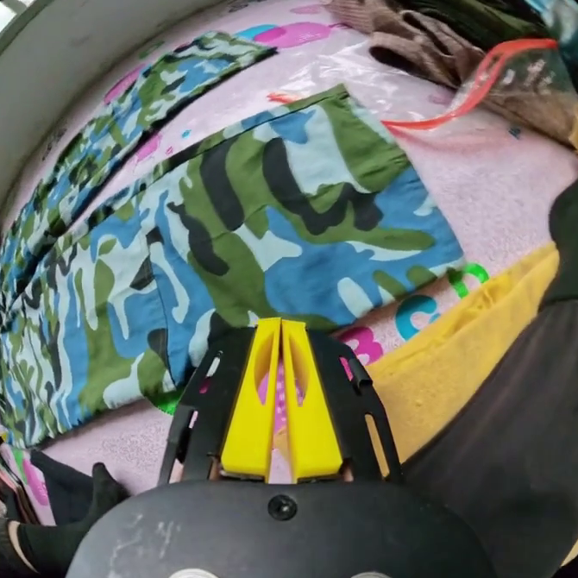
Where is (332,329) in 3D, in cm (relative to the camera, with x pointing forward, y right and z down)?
(20.2, 3.7, 3.4)

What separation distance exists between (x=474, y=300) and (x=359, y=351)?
12.2 cm

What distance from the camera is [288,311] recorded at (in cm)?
21.2

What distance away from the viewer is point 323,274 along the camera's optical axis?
213 mm

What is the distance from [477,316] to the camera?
7.00 inches

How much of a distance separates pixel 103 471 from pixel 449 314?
45.5cm

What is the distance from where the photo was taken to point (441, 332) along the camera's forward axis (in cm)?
18.6

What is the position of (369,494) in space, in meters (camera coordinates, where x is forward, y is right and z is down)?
(0.040, 0.019, 0.045)

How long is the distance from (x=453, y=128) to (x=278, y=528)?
1.243ft

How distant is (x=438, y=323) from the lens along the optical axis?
0.193 meters

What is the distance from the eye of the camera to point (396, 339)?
0.654ft

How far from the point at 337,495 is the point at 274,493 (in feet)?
0.046

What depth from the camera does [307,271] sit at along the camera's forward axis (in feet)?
0.703

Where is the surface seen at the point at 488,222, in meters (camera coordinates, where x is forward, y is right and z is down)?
(0.203, 0.210, -0.076)

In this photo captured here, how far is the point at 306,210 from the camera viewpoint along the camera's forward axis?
234 mm

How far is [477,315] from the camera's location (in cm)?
17.9
